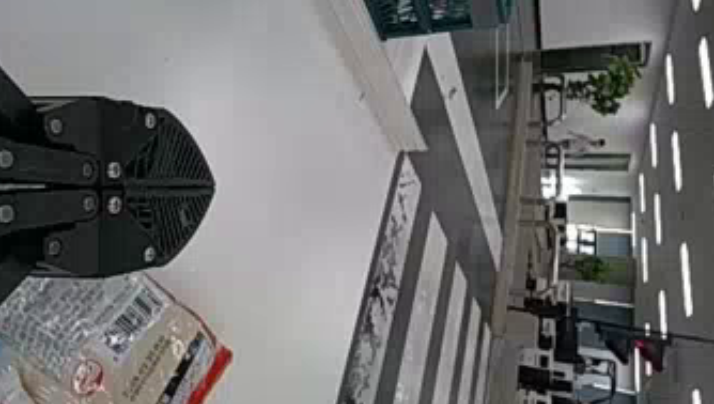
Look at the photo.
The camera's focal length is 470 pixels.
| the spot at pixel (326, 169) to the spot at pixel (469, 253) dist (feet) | 14.4 |
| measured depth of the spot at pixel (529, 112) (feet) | 25.0 |
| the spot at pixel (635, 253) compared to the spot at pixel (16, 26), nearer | spot at pixel (16, 26) |
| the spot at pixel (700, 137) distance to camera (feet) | 22.9 |
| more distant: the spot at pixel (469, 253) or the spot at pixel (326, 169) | spot at pixel (469, 253) |
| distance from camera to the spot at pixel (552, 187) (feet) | 30.7 |
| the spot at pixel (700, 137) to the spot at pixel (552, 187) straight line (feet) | 9.1 |
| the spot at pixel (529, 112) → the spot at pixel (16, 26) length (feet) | 26.6 |
